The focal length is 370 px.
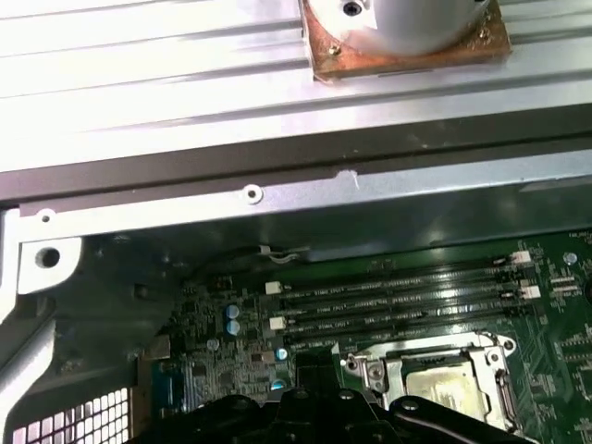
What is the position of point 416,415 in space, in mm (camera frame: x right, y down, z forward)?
(35, 54, 103)

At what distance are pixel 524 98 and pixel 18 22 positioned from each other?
428 mm

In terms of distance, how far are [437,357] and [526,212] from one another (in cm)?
9.6

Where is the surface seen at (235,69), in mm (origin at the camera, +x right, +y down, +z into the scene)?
(-48, -128, 299)

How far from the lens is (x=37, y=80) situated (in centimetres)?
30.1

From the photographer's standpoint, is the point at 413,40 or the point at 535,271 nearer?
the point at 535,271

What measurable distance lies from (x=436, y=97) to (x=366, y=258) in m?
0.152

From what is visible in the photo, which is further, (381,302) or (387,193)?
(381,302)

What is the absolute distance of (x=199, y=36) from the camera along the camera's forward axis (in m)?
0.309

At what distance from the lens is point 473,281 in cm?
22.6

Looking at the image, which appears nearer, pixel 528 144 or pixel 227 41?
pixel 528 144

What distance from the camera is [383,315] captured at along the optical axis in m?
0.224

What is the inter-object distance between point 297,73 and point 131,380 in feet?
0.807

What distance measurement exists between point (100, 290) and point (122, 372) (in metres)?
0.083

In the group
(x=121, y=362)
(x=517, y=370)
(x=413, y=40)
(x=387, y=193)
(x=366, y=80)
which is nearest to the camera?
(x=387, y=193)

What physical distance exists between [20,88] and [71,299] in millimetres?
289

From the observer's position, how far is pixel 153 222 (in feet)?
0.286

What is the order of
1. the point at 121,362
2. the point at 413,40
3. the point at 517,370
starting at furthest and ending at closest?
the point at 413,40 > the point at 517,370 > the point at 121,362

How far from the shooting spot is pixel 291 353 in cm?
22.0

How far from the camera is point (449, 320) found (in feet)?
0.726

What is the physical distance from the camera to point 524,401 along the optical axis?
8.29 inches

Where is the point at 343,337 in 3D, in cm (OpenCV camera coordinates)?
(3.0, 6.7, 22.2)

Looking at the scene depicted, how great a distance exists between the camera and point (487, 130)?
0.293 feet
